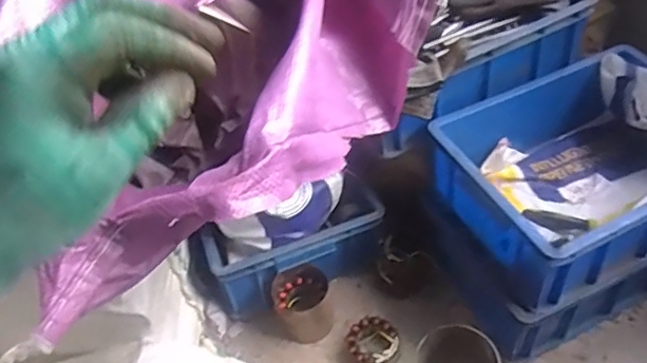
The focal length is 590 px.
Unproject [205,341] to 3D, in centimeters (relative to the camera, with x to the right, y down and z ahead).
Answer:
(-19.4, 26.2, 97.7)

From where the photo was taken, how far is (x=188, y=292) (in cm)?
92.0

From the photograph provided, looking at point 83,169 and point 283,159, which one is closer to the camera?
point 83,169

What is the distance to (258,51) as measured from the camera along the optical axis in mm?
652

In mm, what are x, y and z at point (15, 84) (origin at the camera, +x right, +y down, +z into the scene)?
(-130, -41, 251)

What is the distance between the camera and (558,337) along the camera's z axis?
0.938 metres

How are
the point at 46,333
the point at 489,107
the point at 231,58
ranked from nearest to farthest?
1. the point at 46,333
2. the point at 231,58
3. the point at 489,107

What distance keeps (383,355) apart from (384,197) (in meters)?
0.265

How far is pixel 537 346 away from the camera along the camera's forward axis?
93.2 cm

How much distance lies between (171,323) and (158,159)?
0.289 metres

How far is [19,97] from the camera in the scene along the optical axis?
25.1cm

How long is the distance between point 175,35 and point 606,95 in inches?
36.83

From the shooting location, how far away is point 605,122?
104.3cm

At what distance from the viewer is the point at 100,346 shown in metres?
0.723

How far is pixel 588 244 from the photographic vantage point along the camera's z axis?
730mm

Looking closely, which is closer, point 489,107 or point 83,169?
point 83,169

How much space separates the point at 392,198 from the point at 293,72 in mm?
586

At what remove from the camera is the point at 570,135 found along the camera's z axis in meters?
1.031

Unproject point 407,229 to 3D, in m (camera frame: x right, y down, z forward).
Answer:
(0.146, 0.083, 1.023)

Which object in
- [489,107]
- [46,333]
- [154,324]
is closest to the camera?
[46,333]

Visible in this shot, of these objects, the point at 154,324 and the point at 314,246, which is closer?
the point at 154,324

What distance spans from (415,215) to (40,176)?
2.688 ft

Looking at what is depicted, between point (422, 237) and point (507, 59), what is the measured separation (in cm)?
32.5
